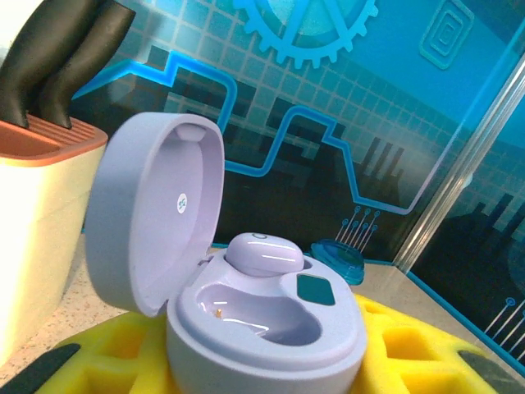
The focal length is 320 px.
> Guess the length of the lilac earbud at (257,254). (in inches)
I'd guess 0.8 in.
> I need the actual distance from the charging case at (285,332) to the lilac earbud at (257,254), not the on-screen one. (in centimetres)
Roughly 2.2 cm in a straight line.
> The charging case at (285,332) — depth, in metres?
Maybe 0.063 m.
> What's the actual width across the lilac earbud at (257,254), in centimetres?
About 1.1 cm, judging by the image.
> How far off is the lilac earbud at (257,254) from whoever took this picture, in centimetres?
It's about 8.0 cm away.
